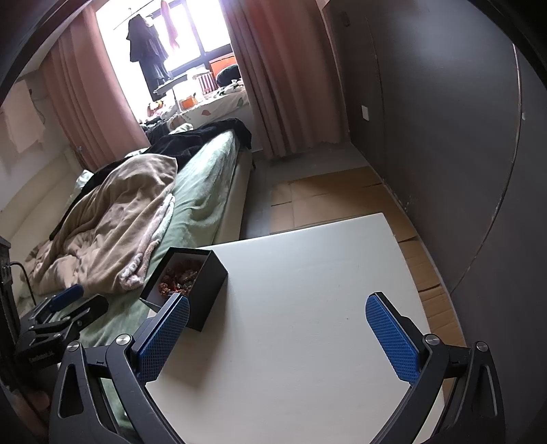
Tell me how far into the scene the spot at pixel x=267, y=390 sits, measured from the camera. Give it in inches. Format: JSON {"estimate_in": 7.9}
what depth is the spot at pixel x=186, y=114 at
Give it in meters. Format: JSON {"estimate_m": 1.430}
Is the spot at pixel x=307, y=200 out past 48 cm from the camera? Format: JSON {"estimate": true}
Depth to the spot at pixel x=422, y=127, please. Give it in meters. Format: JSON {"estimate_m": 0.547}
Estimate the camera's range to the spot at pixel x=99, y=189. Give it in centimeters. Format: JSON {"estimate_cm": 58.9}
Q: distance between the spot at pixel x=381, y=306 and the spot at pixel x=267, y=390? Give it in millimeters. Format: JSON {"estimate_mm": 195}
